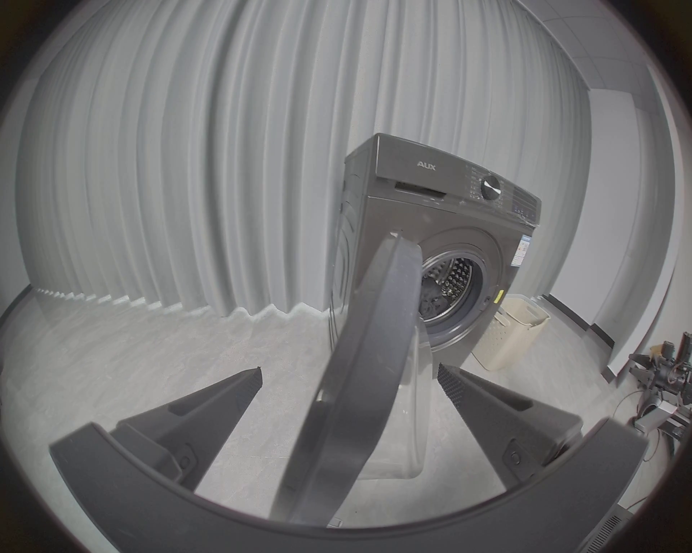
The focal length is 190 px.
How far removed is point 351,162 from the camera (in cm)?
51.6

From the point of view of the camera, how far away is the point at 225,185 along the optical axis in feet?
2.313

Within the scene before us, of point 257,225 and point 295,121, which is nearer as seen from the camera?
point 295,121

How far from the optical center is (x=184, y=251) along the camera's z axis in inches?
31.06

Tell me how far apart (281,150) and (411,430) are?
3.996ft

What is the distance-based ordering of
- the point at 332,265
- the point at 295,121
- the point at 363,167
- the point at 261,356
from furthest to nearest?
1. the point at 332,265
2. the point at 261,356
3. the point at 295,121
4. the point at 363,167

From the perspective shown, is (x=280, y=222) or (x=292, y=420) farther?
(x=280, y=222)

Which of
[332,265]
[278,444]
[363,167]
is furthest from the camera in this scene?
[332,265]

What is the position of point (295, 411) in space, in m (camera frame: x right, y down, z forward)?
(-0.180, 0.502, 0.591)

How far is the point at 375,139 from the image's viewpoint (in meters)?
0.303

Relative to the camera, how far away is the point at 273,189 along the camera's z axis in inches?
29.70

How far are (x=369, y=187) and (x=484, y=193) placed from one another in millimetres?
279

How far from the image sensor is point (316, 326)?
3.353 feet

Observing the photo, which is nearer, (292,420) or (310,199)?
(292,420)

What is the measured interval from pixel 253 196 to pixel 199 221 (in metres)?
0.279

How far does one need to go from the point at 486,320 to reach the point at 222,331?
4.031 feet

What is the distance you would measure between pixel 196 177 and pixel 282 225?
17.65 inches

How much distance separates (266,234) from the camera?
0.864 meters

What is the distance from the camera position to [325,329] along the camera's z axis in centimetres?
100.9

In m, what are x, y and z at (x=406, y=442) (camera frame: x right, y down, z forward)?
(0.221, 0.594, 0.512)

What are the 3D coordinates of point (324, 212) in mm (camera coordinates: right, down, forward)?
(-92, -299, 846)

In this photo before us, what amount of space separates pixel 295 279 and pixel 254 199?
462mm

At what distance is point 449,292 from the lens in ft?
2.185
